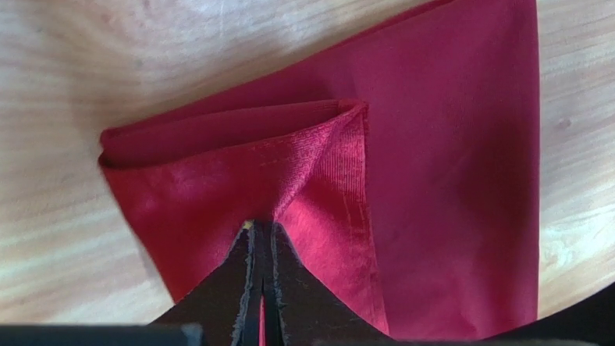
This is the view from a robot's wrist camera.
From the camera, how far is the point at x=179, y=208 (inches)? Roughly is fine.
7 inches
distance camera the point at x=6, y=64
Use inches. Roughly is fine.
5 inches
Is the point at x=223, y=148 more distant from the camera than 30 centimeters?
no
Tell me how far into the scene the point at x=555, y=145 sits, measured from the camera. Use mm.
251 millimeters
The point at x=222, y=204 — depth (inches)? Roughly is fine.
7 inches
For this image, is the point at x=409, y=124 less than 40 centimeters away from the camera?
yes
